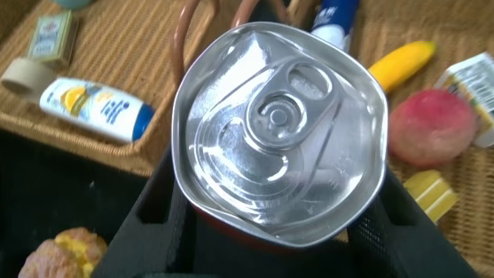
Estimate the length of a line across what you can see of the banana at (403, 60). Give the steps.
Real size ≈ 3.2 cm
Edges: (396, 50), (413, 74)
Apparent size = √((413 - 396)² + (74 - 50)²) = 29 px
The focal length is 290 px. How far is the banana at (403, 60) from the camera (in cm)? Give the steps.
Distance = focal length · real size / apparent size = 290 · 3.2 / 29 = 32.0 cm
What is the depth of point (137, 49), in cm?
43.4
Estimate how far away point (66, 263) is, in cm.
26.1
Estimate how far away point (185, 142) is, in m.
0.093
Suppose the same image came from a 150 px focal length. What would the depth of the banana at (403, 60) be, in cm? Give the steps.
Distance = focal length · real size / apparent size = 150 · 3.2 / 29 = 16.6 cm
